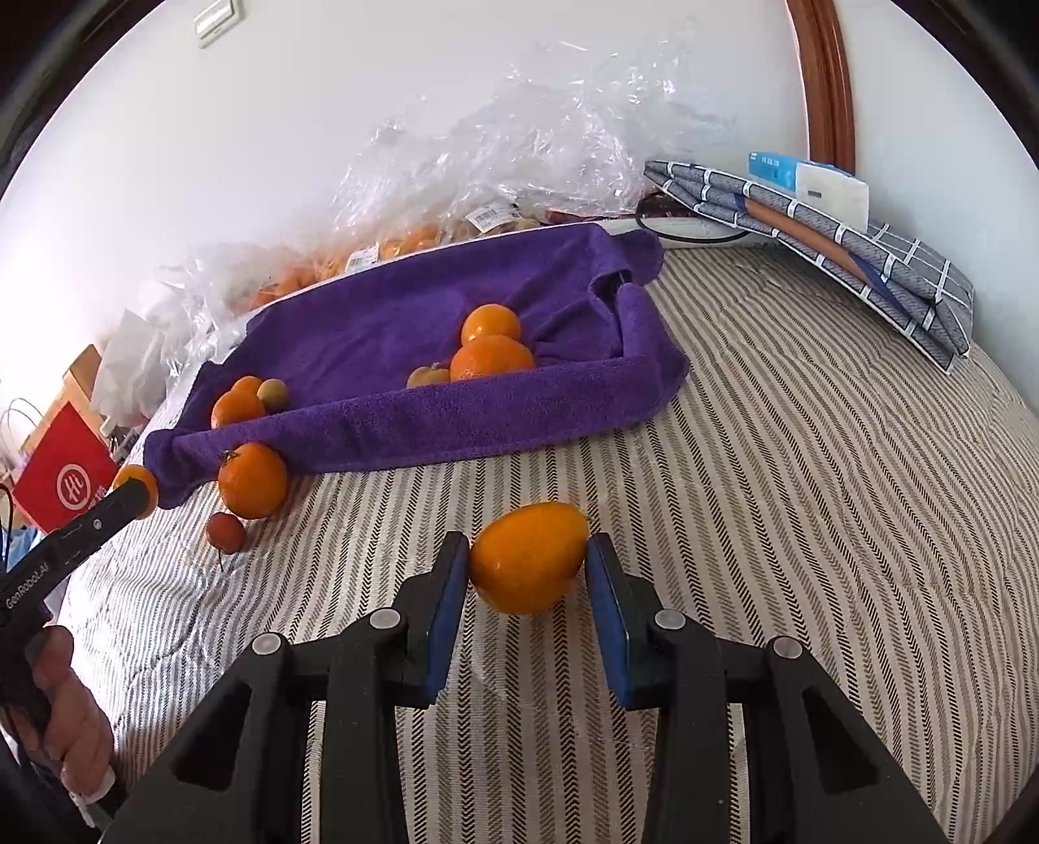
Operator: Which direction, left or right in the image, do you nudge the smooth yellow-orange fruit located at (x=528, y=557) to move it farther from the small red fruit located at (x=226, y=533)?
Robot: right
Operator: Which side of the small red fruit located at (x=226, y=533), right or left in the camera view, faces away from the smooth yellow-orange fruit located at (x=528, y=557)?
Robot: left
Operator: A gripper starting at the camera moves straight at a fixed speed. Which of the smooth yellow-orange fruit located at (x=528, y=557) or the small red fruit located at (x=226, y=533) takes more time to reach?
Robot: the small red fruit
